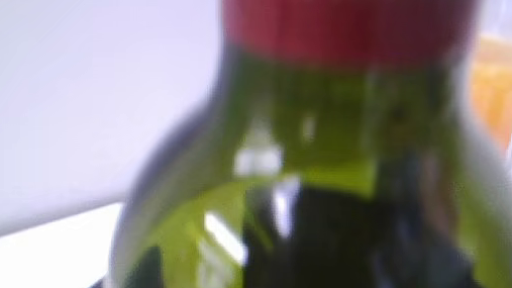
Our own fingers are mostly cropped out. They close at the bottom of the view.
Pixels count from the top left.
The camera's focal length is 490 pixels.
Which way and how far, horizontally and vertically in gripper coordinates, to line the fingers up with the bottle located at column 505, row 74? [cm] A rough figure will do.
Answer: 8 cm to the right, 3 cm up
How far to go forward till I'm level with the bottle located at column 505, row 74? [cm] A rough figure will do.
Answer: 10 cm
